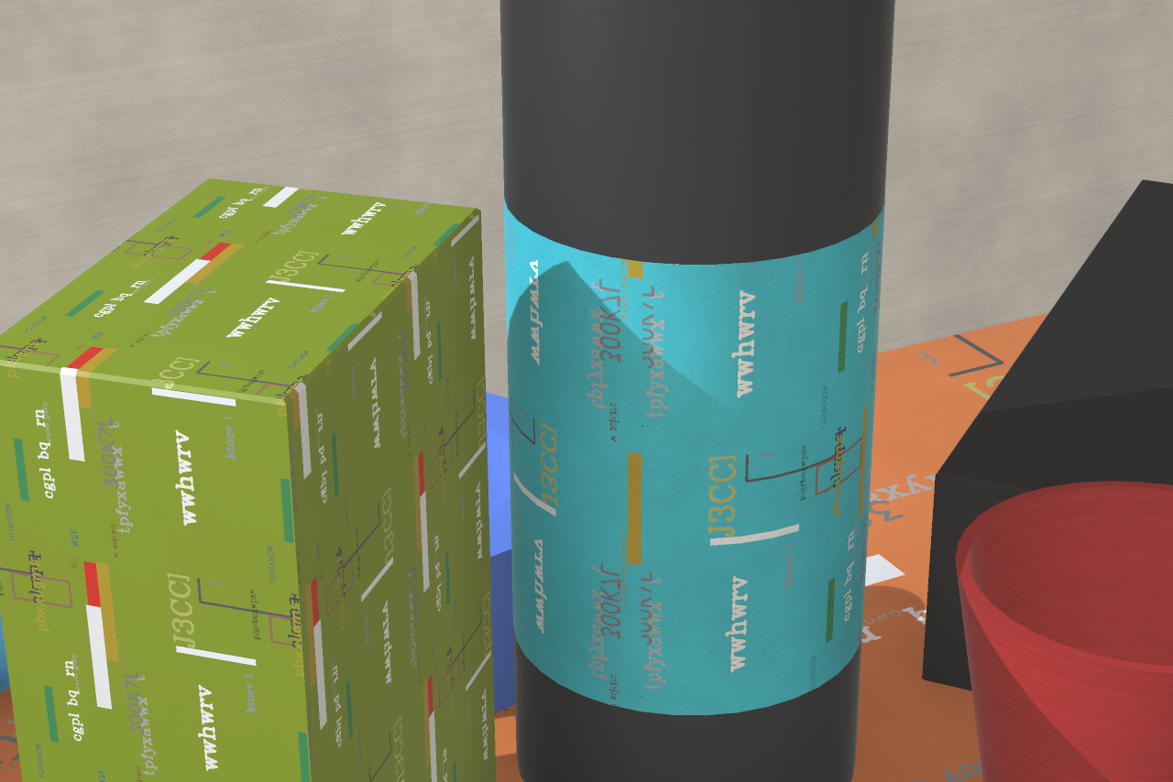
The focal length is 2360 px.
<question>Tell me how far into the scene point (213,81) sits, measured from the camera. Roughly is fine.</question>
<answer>Point (213,81) sits about 39 inches away.</answer>
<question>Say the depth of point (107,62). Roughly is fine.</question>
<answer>It's 38 inches away.</answer>
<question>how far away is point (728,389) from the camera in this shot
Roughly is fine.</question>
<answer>It's about 20 inches away.</answer>
